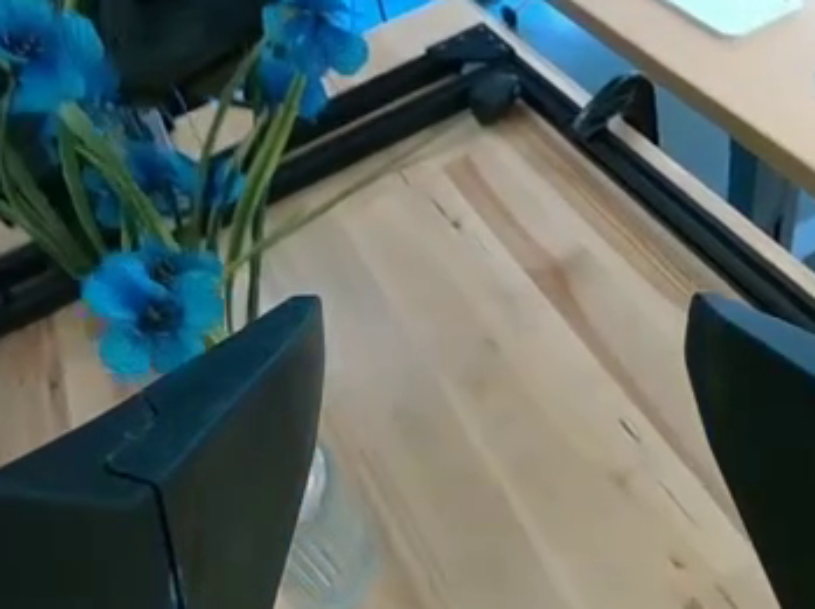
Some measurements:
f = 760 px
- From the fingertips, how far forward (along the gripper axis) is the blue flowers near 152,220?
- 12.8cm
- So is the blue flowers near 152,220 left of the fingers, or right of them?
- left
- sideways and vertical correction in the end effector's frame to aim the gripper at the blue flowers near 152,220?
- left 10.4cm, down 3.7cm
